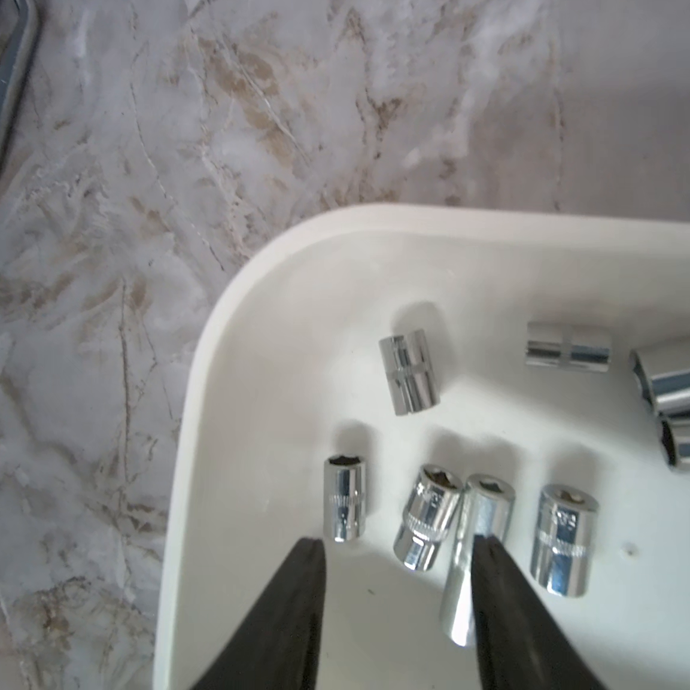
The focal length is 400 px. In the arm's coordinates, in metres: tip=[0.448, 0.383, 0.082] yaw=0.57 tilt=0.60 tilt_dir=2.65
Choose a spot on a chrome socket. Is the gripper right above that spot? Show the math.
Chrome socket: pixel (434, 499)
Spot straight below the gripper: (444, 494)
Error right in the image ≈ -0.003 m
Error up in the image ≈ -0.001 m
Image right, in the arm's axes = (cos(yaw), sin(yaw)) = (cos(0.57), sin(0.57)) = (0.842, 0.540)
Image up, in the arm's axes = (-sin(yaw), cos(yaw)) = (-0.540, 0.842)
Move = error right × image right + error up × image up = -0.003 × (0.842, 0.540) + (-0.001) × (-0.540, 0.842) = (-0.002, -0.002) m
New position = tip + move = (0.448, 0.383) + (-0.002, -0.002) = (0.446, 0.381) m
Length of the move = √((-0.002)² + (-0.002)²) = 0.003 m
Lined up (within 0.02 m)? 0.003 < 0.02, so yes
